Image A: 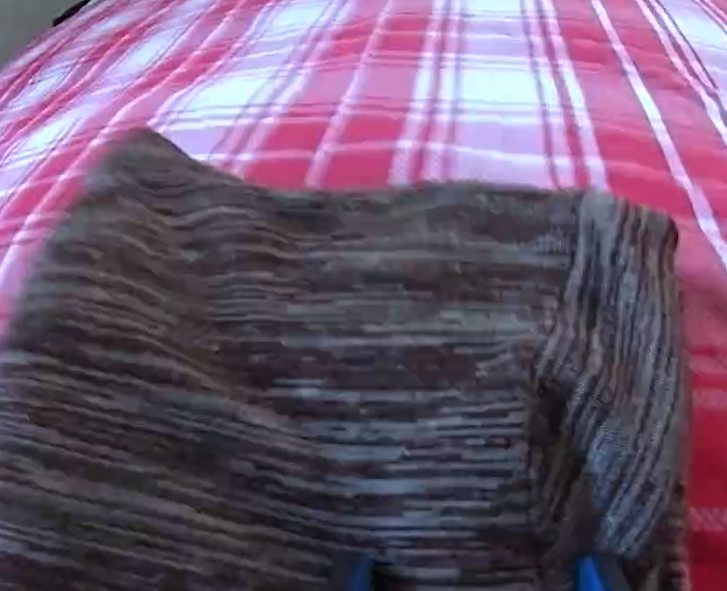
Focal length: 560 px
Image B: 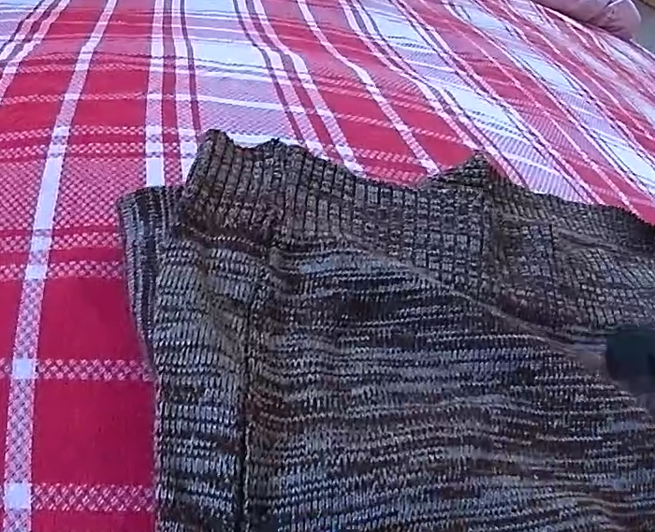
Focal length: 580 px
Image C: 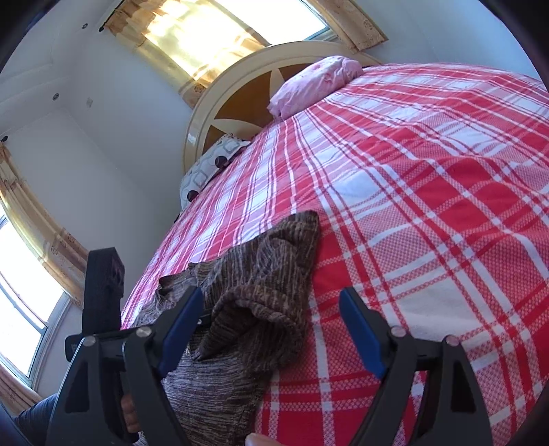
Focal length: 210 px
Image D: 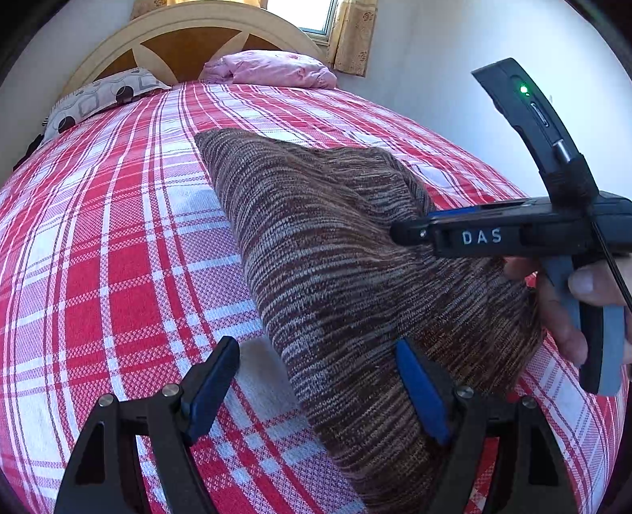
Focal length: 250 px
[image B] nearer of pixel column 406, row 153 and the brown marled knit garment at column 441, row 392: the brown marled knit garment at column 441, row 392
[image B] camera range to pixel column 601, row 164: 15 inches
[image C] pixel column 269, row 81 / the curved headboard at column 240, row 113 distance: 13 inches
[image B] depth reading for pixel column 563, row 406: 6 inches
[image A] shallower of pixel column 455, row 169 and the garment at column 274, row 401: the garment at column 274, row 401
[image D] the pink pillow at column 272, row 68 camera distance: 32 inches
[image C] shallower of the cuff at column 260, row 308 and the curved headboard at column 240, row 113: the cuff
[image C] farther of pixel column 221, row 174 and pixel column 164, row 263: pixel column 221, row 174
